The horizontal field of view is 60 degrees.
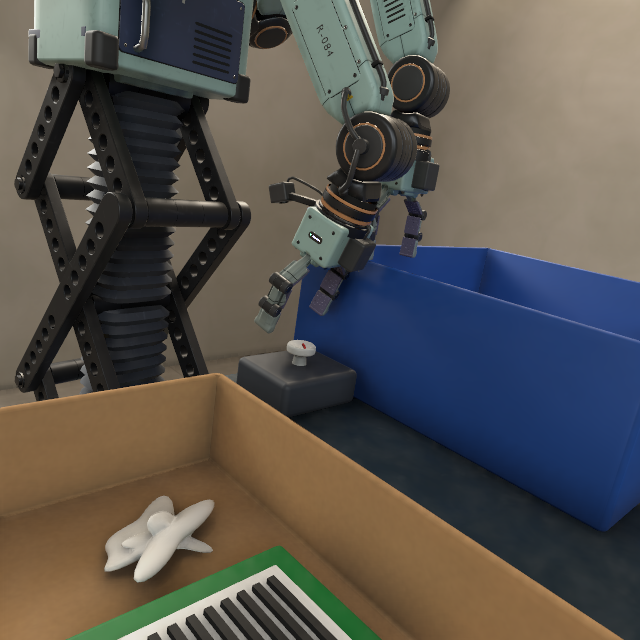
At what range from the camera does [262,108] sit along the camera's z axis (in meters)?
2.556

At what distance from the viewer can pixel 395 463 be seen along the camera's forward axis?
572 millimetres

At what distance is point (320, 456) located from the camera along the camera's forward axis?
0.400 metres

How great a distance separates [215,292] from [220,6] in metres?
1.882

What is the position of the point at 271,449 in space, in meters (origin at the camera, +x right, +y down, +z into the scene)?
(-0.039, 0.105, 0.444)

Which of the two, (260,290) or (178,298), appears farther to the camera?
(260,290)

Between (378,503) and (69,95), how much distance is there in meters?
0.782

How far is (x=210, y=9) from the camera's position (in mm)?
854

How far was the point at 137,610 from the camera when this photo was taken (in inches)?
12.09

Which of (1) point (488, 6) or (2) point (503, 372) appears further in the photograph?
(1) point (488, 6)

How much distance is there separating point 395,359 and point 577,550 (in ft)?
0.905

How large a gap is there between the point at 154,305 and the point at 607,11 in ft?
7.642

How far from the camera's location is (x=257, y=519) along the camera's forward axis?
0.442 m

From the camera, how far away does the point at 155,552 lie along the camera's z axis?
365 mm

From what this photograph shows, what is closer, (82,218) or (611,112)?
(82,218)

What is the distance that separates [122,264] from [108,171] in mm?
174

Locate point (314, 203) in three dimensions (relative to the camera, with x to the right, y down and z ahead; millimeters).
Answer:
(-6, -134, 631)

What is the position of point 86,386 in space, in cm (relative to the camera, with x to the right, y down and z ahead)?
(-43.0, 12.2, 101.3)

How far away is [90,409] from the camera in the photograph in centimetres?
42.3

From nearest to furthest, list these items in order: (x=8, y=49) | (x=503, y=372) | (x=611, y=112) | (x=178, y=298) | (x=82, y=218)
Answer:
1. (x=503, y=372)
2. (x=178, y=298)
3. (x=8, y=49)
4. (x=82, y=218)
5. (x=611, y=112)

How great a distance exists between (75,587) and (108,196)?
0.579 meters

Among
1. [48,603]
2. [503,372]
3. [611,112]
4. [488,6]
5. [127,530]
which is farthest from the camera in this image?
[488,6]

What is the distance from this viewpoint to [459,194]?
2874 mm
